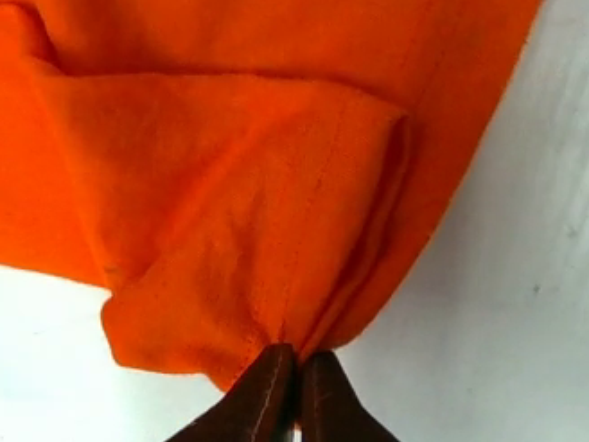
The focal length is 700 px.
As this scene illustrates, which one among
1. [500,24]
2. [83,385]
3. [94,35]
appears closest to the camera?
[500,24]

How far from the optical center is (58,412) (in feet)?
0.713

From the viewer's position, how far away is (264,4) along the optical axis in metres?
0.152

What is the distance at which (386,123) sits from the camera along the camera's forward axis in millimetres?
147

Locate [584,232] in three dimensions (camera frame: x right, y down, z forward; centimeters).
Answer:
(6.3, 0.2, 14.9)

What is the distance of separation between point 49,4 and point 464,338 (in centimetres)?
12.2

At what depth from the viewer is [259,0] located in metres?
0.152

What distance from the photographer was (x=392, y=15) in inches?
5.73

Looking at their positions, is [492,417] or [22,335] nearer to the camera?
[492,417]

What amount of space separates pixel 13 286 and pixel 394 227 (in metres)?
0.115

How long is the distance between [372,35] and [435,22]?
0.043 ft

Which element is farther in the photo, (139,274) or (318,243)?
(139,274)

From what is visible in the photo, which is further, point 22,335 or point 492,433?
point 22,335

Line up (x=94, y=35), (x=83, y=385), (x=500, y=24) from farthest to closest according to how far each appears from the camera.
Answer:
(x=83, y=385), (x=94, y=35), (x=500, y=24)

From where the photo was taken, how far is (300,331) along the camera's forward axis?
152 mm

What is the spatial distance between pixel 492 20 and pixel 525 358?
77 mm

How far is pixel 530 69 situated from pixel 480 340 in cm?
6.3

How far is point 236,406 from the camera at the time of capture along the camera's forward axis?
105mm

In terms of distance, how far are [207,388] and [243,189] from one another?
0.066m

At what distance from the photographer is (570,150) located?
144 mm

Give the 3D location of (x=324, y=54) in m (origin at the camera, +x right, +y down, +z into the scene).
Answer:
(0.007, -0.035, 0.153)

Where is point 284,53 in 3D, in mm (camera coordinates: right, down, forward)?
(-2, -36, 155)

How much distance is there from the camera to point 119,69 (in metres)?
0.166
